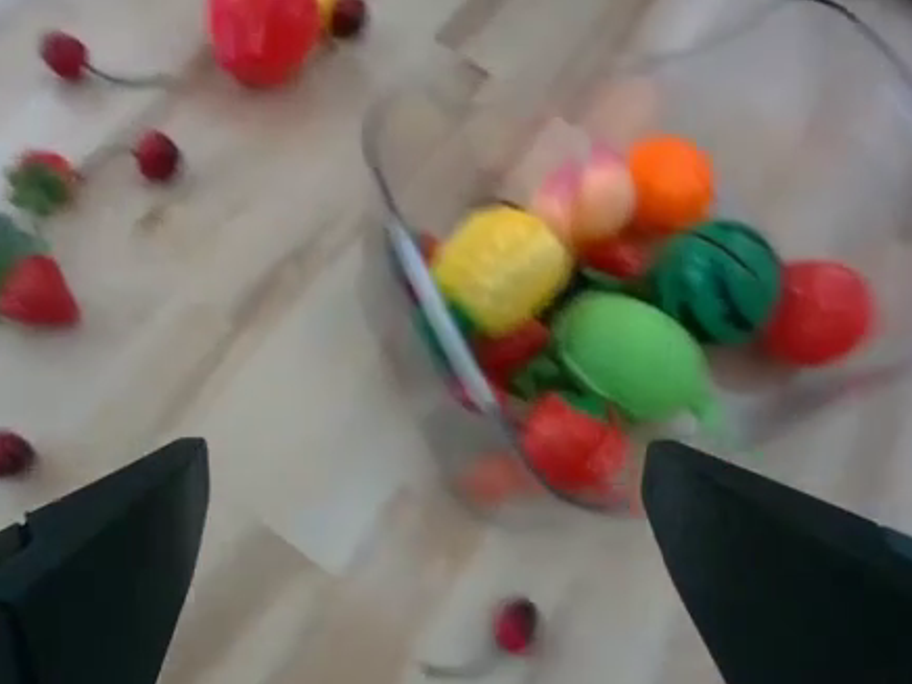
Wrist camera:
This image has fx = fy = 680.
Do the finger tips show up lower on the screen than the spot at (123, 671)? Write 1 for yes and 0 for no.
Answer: 0.
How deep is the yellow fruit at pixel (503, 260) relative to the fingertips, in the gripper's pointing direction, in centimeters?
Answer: 17.3 cm forward.
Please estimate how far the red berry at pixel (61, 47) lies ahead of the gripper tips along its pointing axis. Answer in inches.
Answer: That'd be 10.8 in.
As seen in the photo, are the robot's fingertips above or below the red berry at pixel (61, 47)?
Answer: In the photo, the robot's fingertips are below the red berry at pixel (61, 47).
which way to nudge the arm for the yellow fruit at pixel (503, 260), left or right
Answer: My answer: right.
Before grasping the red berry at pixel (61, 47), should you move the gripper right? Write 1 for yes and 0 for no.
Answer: 0
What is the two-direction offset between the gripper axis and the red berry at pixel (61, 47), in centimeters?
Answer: It's 16.6 cm left and 8.3 cm up in the gripper's frame.
